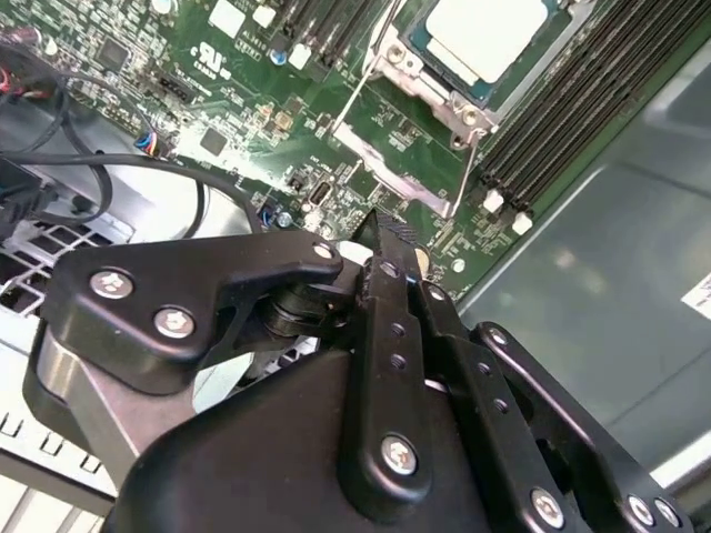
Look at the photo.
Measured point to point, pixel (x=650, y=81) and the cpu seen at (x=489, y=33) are 8.7 cm apart.
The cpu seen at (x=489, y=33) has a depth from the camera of 19.8 cm.
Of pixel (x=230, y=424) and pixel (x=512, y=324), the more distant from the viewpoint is pixel (x=512, y=324).
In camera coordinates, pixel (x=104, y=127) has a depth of 23.3 cm.
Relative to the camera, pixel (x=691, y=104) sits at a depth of 19.8 cm.
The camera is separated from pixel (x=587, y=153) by 22.7 cm.
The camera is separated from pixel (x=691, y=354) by 13.4 cm.
